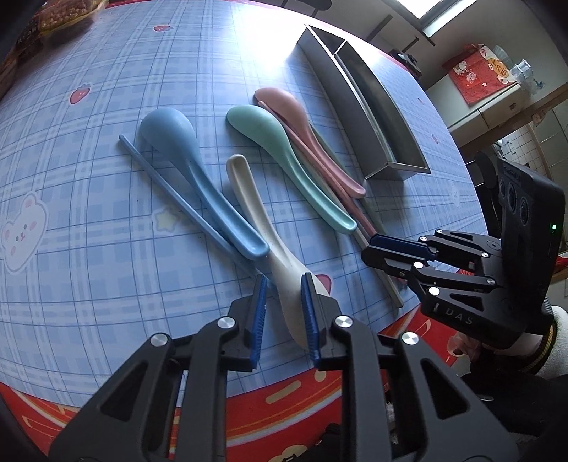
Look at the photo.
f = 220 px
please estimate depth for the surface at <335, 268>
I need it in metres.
Around 0.172 m
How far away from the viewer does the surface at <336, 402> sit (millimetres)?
Around 138 mm
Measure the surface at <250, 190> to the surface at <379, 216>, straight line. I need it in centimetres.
Around 13.8 cm
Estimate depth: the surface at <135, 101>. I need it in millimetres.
Around 136 mm
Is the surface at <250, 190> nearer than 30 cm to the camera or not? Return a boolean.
True
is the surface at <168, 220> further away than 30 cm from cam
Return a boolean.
False
